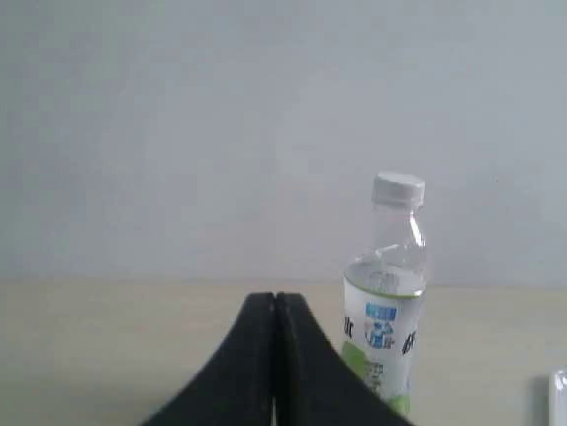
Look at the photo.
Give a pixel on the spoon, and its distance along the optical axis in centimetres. I can't tell, because I don't see any spoon.
Between point (326, 1) and point (63, 262), how far is it, in centimetres? Estimated: 47.9 centimeters.
Can you see a bottle? Return a boolean. true
